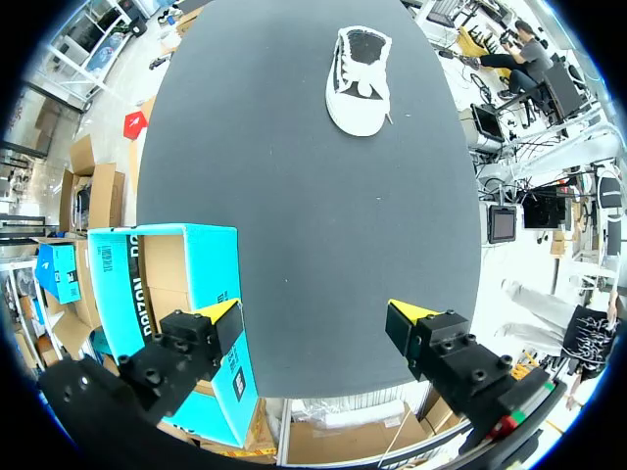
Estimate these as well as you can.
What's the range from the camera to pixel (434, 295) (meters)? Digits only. 0.320
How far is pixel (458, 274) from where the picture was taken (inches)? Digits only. 12.6
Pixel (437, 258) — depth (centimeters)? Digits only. 31.9
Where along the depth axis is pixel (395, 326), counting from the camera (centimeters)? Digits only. 9.6
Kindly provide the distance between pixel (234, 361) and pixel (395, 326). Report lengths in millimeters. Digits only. 258
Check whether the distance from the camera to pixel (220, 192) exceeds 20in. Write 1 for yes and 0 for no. 0
